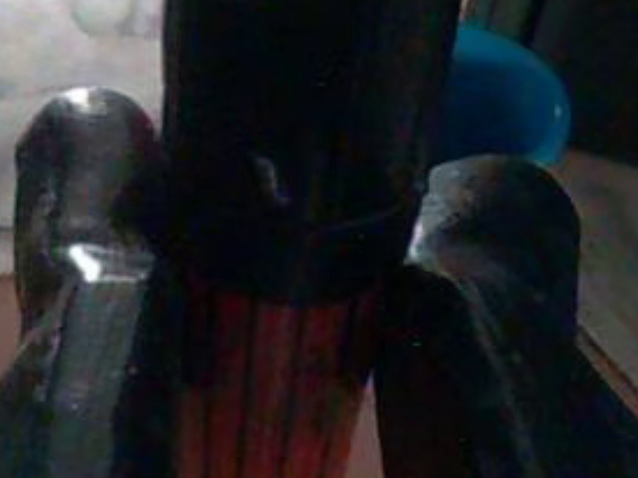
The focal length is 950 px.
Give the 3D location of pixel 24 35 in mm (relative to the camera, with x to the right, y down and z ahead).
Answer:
(-417, -288, 1288)

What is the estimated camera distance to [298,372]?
0.11 m

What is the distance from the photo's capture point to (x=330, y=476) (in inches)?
4.22

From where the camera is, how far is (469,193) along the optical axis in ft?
0.30

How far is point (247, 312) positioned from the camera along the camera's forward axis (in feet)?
0.32

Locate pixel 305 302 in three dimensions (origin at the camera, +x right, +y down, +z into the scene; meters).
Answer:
(-0.002, 0.006, 0.095)

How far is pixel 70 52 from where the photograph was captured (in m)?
1.27

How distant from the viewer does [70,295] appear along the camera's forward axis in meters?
0.08

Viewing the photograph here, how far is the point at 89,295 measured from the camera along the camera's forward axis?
0.253 ft

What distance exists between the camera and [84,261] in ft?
0.28

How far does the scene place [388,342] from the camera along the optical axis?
9.4 cm

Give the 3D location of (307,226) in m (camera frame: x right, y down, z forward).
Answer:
(-0.001, -0.001, 0.091)
